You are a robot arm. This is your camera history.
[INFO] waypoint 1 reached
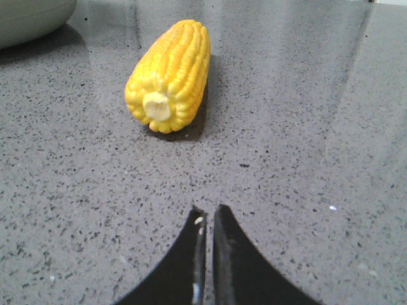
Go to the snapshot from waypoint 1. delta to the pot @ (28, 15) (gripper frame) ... left: 168 millimetres, then up: 82 millimetres, then forward: 230 millimetres
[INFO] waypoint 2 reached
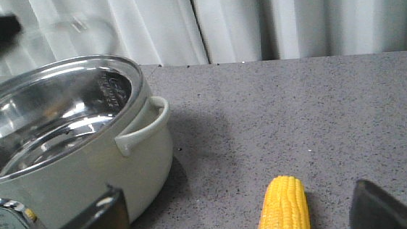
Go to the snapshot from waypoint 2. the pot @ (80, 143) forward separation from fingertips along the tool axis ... 196 millimetres
